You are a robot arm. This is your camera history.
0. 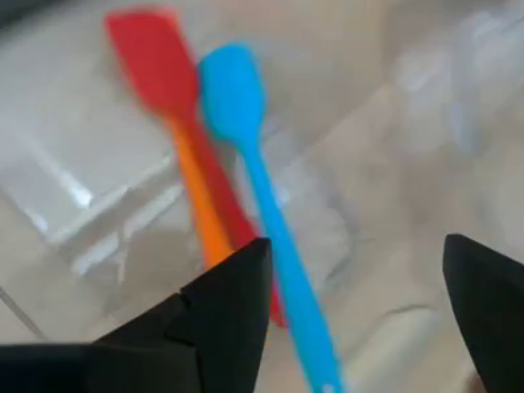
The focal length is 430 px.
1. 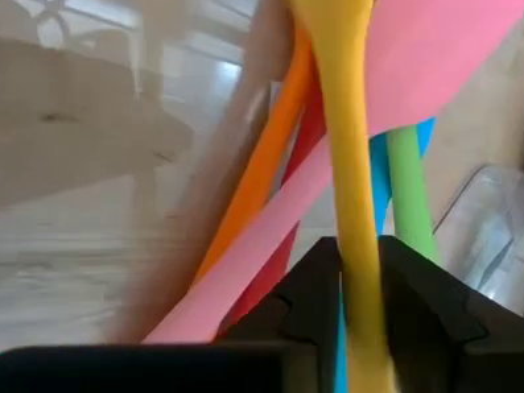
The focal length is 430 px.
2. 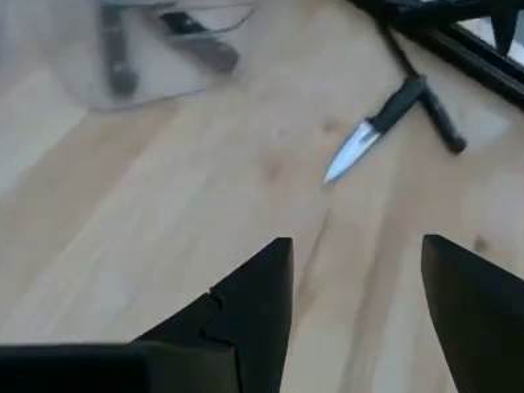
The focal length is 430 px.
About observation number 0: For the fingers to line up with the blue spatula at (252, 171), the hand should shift 4.4 centimetres left.
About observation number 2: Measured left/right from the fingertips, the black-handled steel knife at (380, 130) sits 5.2 centimetres right.
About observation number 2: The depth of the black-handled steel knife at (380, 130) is 41.4 centimetres.
